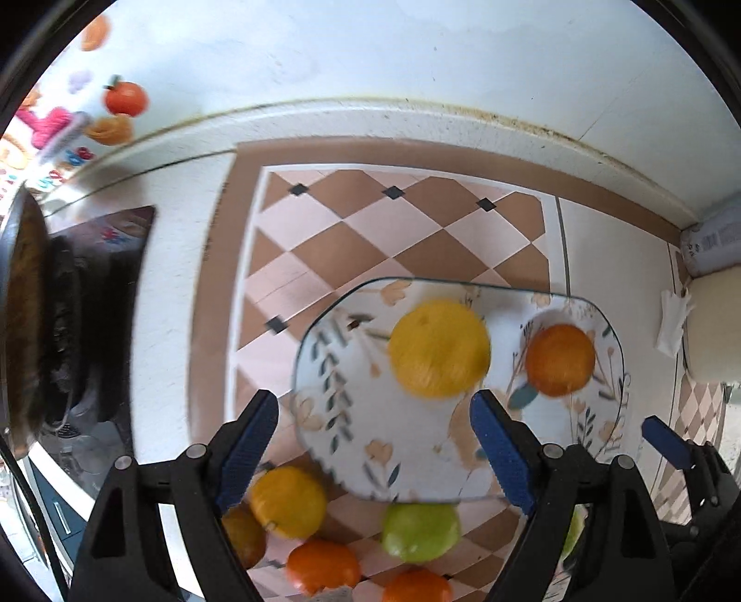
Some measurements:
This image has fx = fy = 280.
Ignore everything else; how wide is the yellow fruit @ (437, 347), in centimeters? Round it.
6

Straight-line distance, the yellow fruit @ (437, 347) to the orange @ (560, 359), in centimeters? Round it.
9

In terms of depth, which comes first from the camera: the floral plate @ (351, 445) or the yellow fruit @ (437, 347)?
yellow fruit

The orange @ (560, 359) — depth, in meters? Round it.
0.16

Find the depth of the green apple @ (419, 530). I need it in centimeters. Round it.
15

